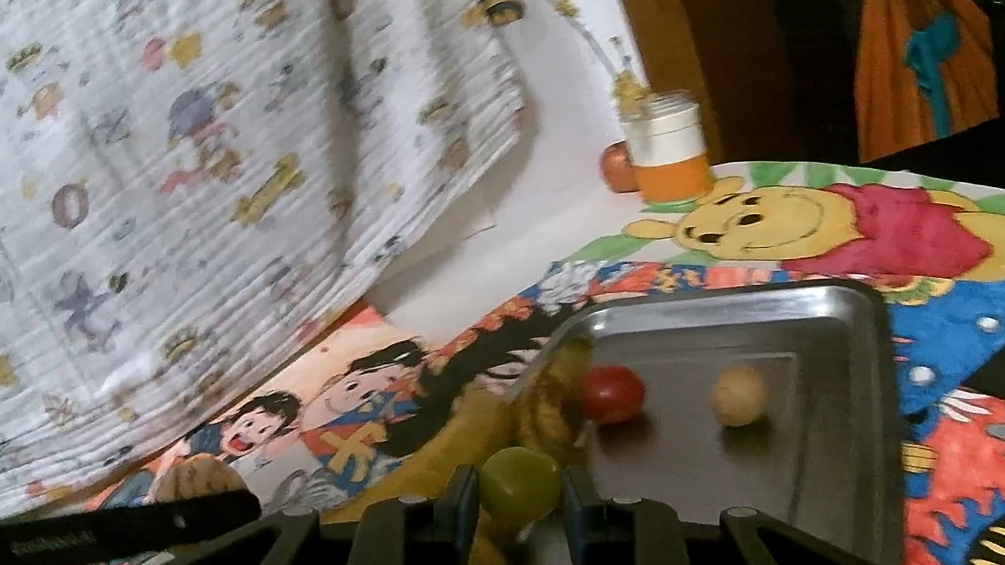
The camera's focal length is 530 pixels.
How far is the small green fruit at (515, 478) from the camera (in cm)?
14.4
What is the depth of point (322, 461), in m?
0.31
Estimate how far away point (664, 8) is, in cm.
47.0
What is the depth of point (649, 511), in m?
0.09
